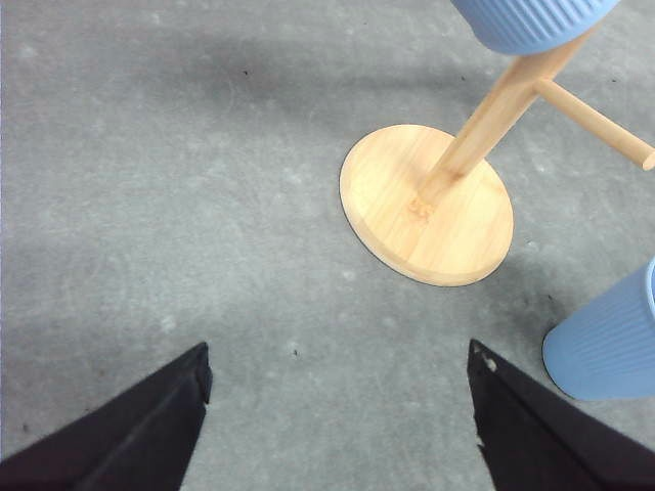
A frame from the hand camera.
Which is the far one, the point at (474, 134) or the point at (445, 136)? point at (445, 136)
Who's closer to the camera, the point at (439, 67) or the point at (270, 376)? point at (270, 376)
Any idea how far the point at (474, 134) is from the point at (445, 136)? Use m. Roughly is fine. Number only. 0.11
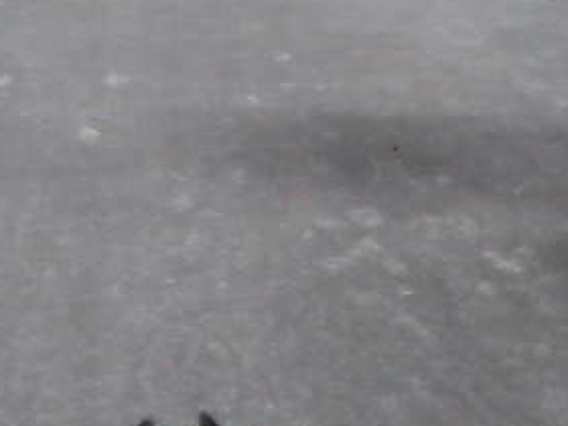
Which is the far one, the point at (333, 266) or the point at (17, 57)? point at (17, 57)
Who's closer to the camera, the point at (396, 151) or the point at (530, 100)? point at (396, 151)
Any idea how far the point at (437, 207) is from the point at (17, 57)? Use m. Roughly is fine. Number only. 0.27
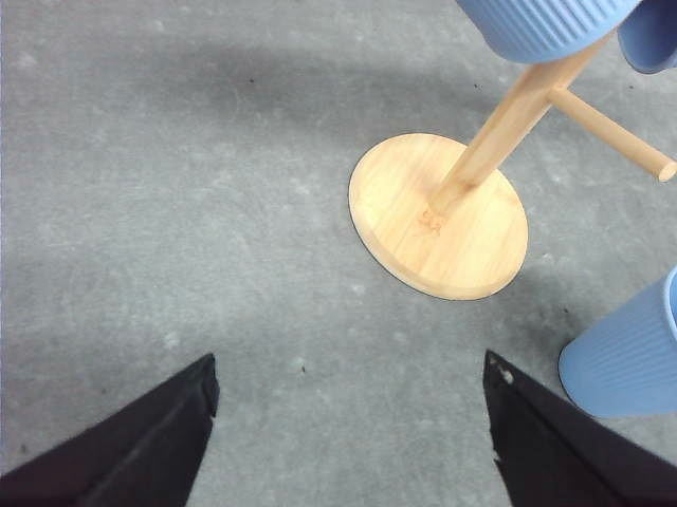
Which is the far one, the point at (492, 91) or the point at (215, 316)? point at (492, 91)
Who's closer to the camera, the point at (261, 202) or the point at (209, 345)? point at (209, 345)
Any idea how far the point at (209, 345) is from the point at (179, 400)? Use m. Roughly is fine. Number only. 0.20
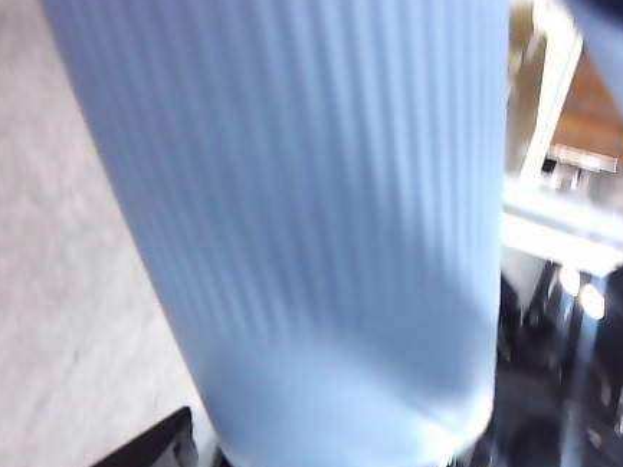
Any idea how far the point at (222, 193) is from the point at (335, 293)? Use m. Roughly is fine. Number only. 0.02
